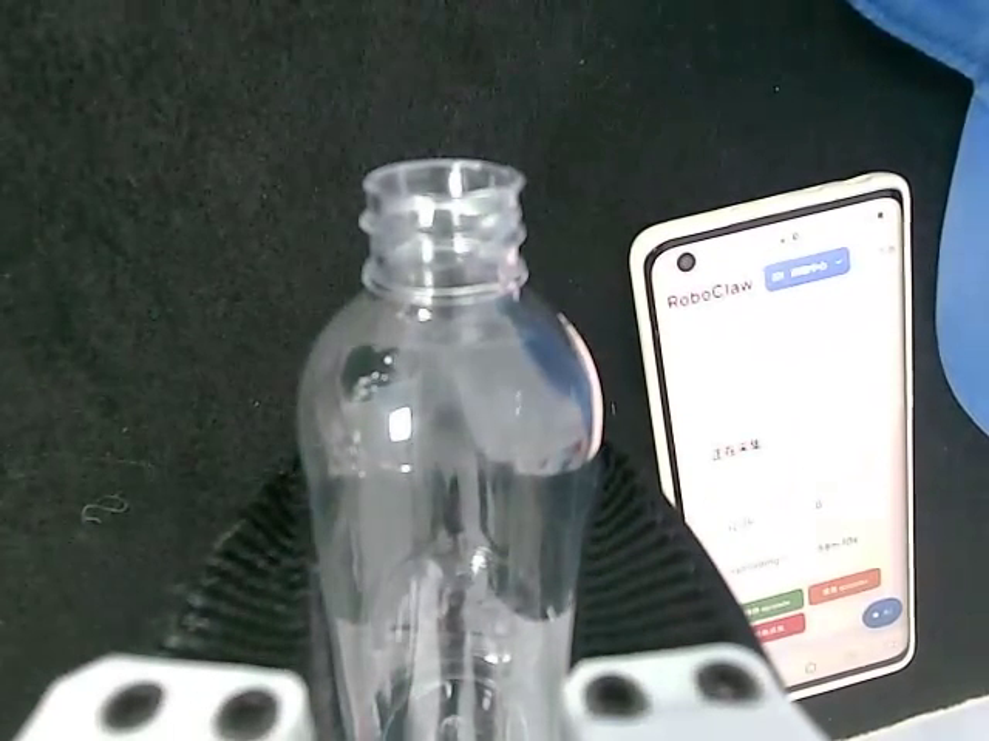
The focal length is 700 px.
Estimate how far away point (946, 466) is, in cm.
21.9
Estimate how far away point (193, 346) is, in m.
0.18
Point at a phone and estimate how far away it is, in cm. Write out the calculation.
Pixel: (782, 448)
Edge pixels: (657, 460), (911, 425)
Apparent size = √((911 − 657)² + (460 − 425)²) = 256 px
Actual size ≈ 7.7 cm
Depth = focal length × actual size ÷ apparent size = 700 × 7.7 ÷ 256 = 21.1 cm
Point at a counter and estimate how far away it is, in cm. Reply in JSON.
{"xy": [155, 233], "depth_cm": 17.4}
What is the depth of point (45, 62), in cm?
16.0
